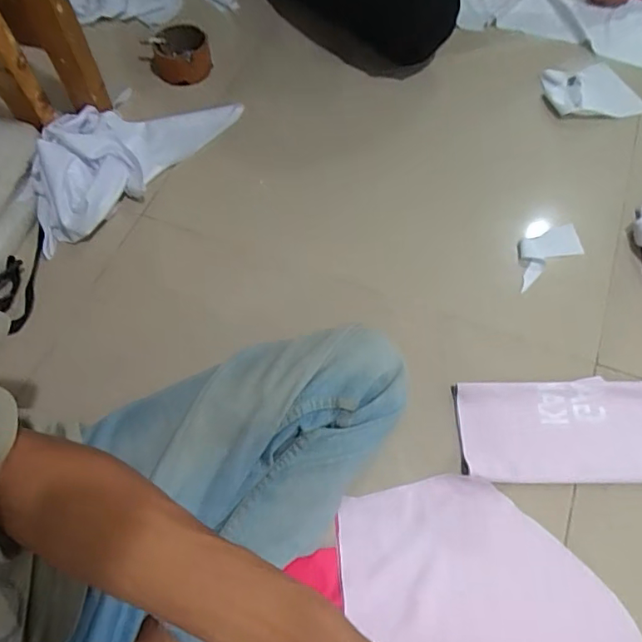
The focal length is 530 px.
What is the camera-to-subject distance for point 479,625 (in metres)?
0.477

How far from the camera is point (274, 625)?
0.990 feet

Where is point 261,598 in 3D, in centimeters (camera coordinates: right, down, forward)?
(-3.6, 16.6, 30.9)

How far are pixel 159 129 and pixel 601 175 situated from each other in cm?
66.2

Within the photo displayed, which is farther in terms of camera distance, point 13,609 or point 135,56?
point 135,56

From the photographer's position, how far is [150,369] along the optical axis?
25.22 inches

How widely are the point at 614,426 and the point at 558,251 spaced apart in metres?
0.224

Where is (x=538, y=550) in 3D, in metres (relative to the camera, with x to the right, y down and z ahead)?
(0.210, 0.223, 0.507)

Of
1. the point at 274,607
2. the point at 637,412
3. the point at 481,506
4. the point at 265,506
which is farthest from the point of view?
the point at 637,412

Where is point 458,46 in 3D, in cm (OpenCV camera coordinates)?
(21.8, -43.6, 85.5)

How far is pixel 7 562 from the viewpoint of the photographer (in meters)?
0.351

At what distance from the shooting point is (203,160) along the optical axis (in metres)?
0.812

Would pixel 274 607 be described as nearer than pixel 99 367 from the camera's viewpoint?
Yes

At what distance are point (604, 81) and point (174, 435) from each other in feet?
2.622

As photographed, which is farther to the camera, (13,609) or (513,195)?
(513,195)

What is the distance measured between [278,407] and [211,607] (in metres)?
0.185

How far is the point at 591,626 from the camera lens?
18.80 inches

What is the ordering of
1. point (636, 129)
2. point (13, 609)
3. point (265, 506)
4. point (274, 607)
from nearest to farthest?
point (274, 607) < point (13, 609) < point (265, 506) < point (636, 129)

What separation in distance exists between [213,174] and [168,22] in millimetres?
314

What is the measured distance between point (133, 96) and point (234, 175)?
216 mm

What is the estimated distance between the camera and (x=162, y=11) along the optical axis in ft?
3.001

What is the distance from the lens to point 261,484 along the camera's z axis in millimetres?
457

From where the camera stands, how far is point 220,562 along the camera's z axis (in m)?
0.319
